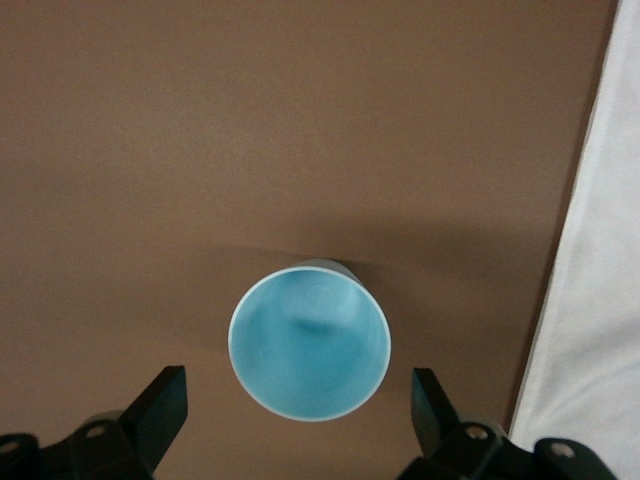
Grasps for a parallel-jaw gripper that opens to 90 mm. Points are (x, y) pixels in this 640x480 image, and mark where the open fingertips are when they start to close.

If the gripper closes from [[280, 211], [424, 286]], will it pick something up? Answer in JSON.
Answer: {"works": false, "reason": "slips"}

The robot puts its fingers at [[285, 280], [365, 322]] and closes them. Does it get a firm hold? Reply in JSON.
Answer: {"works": false, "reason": "too_narrow"}

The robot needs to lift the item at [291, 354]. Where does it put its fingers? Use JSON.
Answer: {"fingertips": [[228, 314], [395, 349]]}

